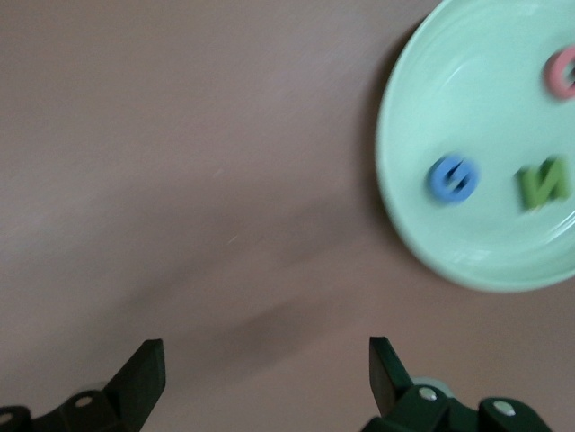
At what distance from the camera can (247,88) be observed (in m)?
0.216

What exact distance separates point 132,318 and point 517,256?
0.272m

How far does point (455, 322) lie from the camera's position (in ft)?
0.860

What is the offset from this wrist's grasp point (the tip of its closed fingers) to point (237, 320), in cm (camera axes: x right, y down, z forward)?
(-2.6, 1.4, 8.3)

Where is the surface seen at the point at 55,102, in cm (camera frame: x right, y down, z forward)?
(-14.1, -7.0, 20.8)

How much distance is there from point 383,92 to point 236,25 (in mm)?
100

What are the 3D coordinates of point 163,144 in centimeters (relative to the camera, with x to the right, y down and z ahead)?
(-7.9, -4.6, 21.8)

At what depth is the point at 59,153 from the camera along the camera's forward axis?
21.4 cm

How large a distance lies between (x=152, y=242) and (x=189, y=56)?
120mm

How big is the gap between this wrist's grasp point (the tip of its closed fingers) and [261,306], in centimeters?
8.3

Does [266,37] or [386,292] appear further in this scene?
[386,292]

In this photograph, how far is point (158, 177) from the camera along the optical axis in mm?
222

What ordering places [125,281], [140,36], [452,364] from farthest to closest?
[452,364], [125,281], [140,36]

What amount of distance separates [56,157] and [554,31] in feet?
1.067

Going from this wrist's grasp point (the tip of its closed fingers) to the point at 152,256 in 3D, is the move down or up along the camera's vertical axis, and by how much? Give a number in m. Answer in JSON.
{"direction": "up", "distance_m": 0.034}

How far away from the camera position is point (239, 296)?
0.243 m

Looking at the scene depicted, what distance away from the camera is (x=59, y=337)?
9.37 inches

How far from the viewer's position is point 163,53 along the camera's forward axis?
208mm

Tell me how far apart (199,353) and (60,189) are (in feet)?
0.471

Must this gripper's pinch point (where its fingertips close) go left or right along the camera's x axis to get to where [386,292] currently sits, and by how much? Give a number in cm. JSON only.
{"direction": "right", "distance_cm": 8.1}

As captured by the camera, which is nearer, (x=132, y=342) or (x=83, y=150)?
(x=83, y=150)

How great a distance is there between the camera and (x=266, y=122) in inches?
8.71

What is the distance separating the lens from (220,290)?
241 millimetres

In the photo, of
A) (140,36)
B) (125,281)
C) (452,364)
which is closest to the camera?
(140,36)

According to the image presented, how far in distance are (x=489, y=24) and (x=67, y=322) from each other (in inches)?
13.34

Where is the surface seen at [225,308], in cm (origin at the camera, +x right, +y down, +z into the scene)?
(-4.5, 6.4, 24.4)

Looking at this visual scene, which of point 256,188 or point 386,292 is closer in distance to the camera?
point 256,188
